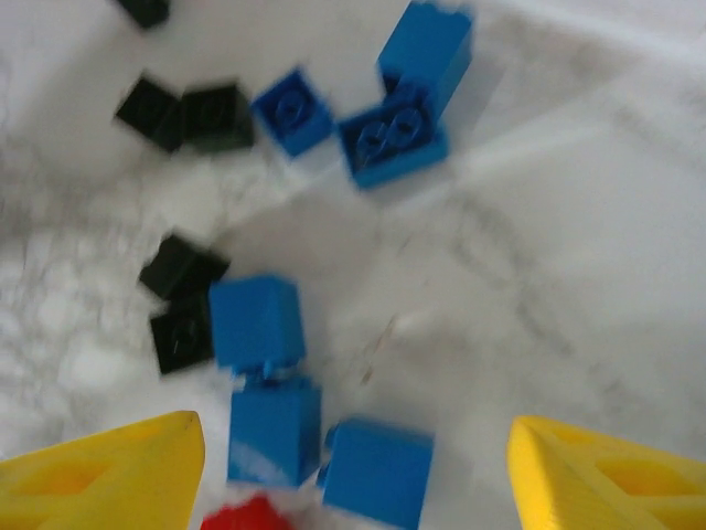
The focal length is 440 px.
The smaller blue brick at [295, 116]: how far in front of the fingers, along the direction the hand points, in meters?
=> 0.159 m
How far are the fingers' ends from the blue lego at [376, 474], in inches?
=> 3.4 in
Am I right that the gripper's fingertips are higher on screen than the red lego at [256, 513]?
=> yes
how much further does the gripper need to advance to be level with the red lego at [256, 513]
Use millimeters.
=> 53 mm
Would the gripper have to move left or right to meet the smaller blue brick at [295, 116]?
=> left
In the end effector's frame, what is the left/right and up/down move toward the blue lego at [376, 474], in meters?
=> right by 0.008 m, down by 0.070 m
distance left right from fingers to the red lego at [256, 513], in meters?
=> left by 0.042 m
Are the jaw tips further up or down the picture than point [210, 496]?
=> up
